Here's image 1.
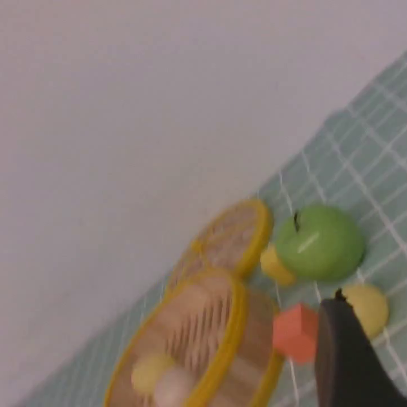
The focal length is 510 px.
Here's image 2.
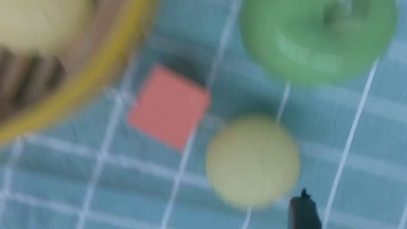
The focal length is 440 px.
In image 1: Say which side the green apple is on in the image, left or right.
right
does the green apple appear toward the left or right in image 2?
right
